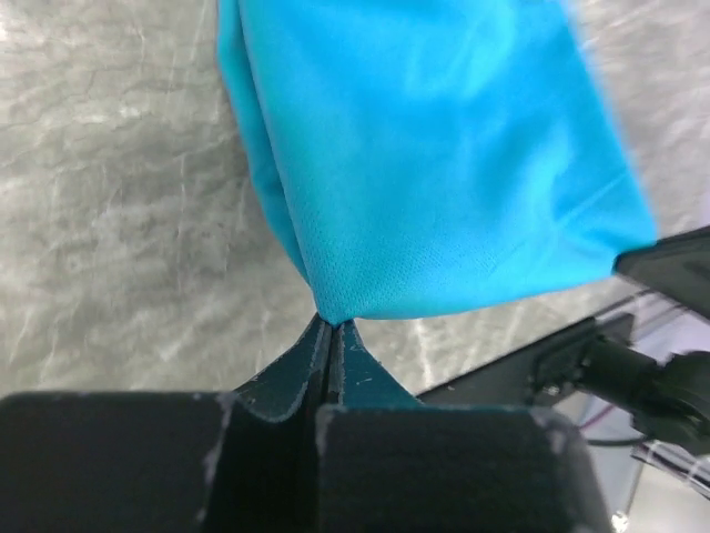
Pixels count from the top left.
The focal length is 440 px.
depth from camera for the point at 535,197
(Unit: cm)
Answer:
22.8 cm
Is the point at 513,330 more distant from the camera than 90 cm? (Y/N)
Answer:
N
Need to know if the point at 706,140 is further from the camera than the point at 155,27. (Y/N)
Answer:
Y
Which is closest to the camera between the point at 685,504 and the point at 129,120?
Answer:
The point at 129,120
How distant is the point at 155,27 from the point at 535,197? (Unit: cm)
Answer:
19.4 cm
